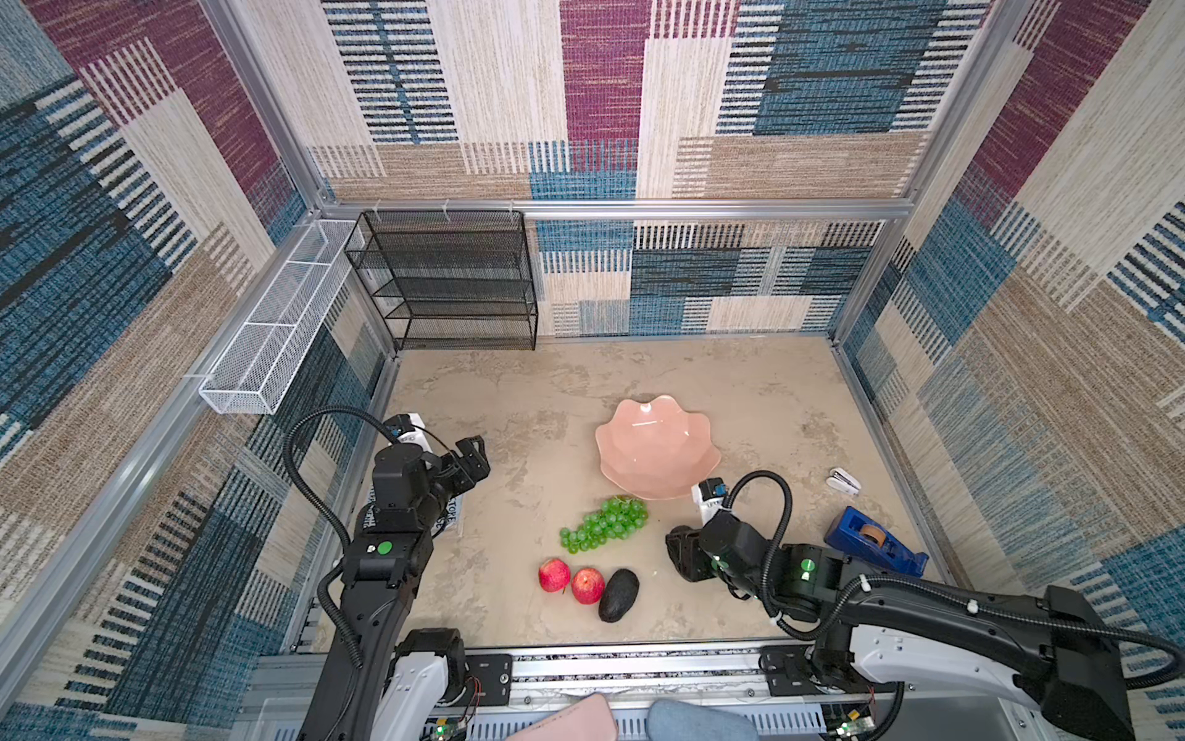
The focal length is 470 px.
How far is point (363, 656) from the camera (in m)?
0.455
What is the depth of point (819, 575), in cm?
55.6
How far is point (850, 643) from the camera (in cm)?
64.5
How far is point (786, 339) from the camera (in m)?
1.265
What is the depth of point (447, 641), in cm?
65.9
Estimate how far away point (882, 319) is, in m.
1.093
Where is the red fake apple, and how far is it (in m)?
(588, 585), 0.795 m
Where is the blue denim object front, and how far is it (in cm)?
(668, 714), 69.4 cm
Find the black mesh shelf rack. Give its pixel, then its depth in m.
(439, 280), 1.132 m
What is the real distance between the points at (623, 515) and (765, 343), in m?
0.634
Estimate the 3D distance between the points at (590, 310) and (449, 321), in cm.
36.8
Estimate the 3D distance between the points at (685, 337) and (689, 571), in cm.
72.7
